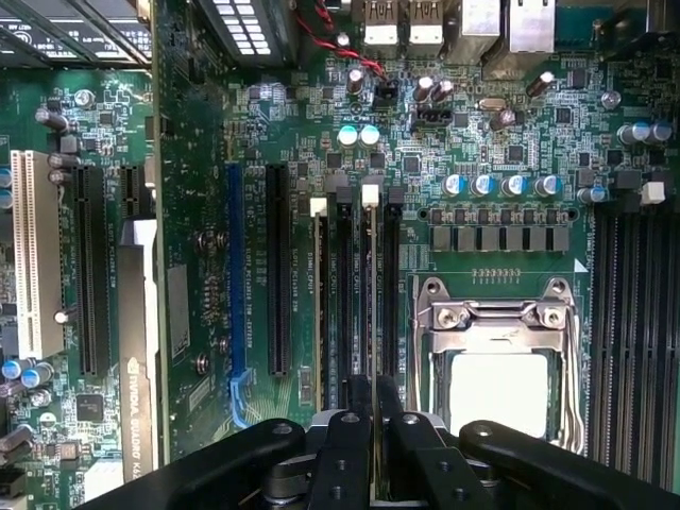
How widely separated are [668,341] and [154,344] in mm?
212

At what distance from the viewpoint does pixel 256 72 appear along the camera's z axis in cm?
18.0

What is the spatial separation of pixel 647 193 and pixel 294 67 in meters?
0.15

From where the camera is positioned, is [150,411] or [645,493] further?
[150,411]

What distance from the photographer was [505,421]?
0.18 m

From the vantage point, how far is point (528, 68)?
0.17m

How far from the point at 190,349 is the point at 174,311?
0.02 metres

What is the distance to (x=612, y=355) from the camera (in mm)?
187

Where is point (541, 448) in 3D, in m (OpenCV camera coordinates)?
(0.045, 0.042, 0.093)

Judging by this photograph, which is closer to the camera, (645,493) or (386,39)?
(645,493)

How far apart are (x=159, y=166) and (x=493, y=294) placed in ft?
0.47

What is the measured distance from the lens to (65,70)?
179 mm

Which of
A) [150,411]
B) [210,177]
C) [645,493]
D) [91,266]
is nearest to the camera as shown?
[645,493]

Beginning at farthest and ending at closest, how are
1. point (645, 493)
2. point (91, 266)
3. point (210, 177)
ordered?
point (91, 266) > point (210, 177) > point (645, 493)

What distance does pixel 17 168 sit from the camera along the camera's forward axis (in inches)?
6.53

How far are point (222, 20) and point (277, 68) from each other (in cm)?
4.3

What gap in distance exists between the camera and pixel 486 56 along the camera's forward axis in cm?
17.1

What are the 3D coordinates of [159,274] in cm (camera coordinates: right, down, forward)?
(-4.9, 0.4, 11.4)

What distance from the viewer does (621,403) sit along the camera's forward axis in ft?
0.61

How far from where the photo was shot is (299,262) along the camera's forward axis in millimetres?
184

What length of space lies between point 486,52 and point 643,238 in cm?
10.7

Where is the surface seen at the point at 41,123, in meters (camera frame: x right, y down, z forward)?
(-0.122, -0.056, 0.170)

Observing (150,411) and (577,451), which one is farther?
(577,451)
